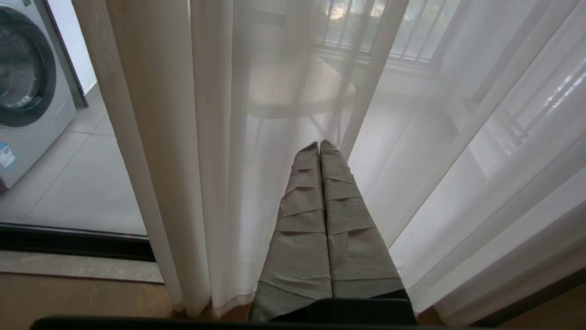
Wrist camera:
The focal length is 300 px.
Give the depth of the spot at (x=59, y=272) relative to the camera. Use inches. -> I'd say 44.0 in.
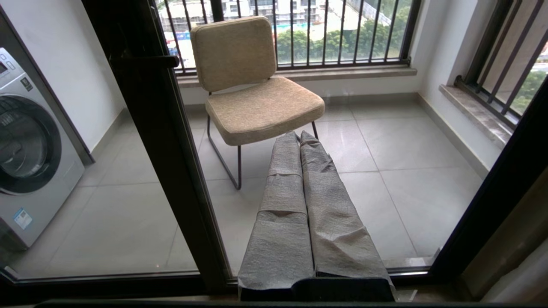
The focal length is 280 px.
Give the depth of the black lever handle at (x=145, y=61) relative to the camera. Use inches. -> I'd say 18.4 in.
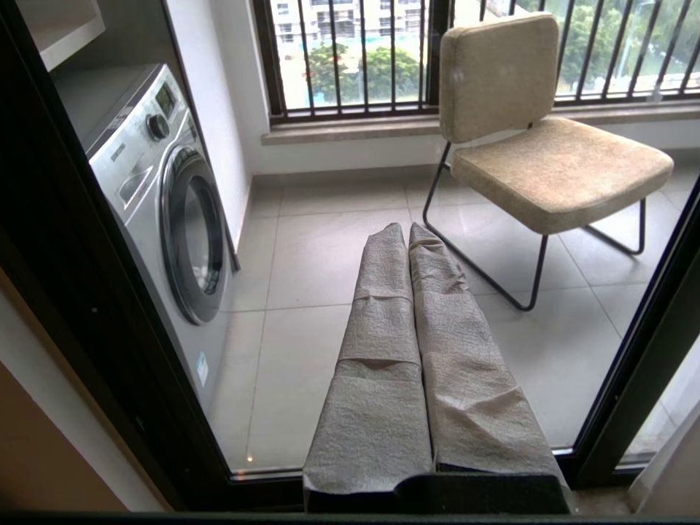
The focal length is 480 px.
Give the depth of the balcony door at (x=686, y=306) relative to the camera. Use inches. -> I'd say 28.6 in.
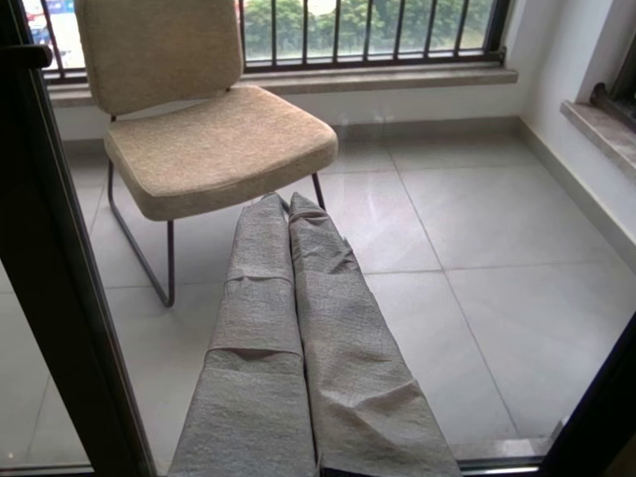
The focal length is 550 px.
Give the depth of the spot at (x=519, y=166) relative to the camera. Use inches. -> I'd say 94.1 in.
